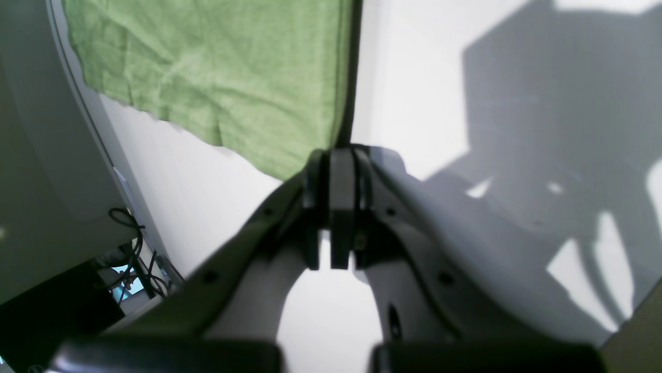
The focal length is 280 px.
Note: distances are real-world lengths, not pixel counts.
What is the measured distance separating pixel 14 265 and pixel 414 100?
860 millimetres

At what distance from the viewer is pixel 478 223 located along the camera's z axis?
0.091 meters

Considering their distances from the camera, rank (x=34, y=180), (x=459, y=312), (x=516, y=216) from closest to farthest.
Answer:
(x=459, y=312)
(x=516, y=216)
(x=34, y=180)

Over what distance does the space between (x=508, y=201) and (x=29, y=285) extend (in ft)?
2.998

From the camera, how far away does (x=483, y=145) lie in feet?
0.262

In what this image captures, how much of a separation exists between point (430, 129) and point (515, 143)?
24 millimetres

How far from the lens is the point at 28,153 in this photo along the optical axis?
0.524m

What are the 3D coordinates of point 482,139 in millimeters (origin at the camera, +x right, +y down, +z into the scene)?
(41, -14, 79)

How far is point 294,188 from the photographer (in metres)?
0.096

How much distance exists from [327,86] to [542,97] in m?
0.072

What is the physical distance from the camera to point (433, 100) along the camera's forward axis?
84 millimetres

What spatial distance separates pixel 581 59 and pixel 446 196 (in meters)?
0.049

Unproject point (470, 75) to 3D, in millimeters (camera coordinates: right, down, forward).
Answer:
(35, -30, 74)

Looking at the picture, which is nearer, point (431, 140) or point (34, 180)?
point (431, 140)

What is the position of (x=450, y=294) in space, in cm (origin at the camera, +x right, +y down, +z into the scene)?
(2.4, 2.2, 5.9)

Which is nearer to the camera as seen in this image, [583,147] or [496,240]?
[583,147]

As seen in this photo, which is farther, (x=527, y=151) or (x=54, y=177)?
(x=54, y=177)

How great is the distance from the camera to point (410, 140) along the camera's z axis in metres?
0.094

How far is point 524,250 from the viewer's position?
3.36 inches

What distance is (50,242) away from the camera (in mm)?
605

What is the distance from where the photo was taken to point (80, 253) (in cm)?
66.0

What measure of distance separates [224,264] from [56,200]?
0.770 meters

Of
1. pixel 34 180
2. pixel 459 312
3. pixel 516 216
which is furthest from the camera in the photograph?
pixel 34 180
